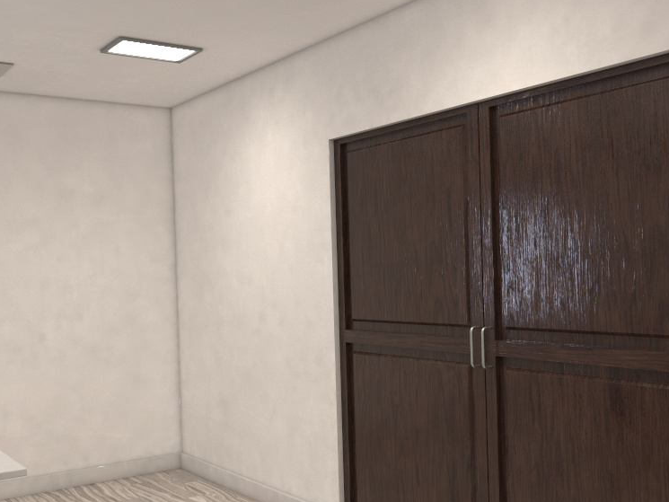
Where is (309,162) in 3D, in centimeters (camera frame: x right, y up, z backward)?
(-16, 54, -490)

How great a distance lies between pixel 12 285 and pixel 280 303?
205 centimetres

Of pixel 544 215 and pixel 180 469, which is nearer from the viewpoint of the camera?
pixel 544 215

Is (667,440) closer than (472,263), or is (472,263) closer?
(667,440)

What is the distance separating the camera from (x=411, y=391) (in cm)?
423

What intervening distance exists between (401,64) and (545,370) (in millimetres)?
1743

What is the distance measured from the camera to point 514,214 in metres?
3.66

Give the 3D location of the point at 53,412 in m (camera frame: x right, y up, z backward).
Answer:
(-2.09, -1.20, -5.84)

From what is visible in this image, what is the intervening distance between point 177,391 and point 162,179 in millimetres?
1734

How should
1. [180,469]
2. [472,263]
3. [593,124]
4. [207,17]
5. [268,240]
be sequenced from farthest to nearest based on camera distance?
[180,469] > [268,240] > [207,17] > [472,263] > [593,124]

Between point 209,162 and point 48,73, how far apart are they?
129 cm

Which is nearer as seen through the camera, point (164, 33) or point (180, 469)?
point (164, 33)

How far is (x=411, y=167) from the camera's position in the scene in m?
4.22

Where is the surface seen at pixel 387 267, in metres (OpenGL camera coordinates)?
(0.29, -0.09, -4.38)

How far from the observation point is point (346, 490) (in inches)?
184

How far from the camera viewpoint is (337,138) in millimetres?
4716

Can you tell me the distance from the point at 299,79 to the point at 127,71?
1.21 metres

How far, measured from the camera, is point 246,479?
5.51 meters

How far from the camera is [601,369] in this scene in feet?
10.9

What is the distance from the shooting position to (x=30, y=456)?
18.8 feet

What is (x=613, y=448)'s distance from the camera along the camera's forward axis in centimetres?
324

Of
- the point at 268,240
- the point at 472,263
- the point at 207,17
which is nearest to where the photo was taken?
the point at 472,263

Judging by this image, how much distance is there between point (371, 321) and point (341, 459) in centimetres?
87
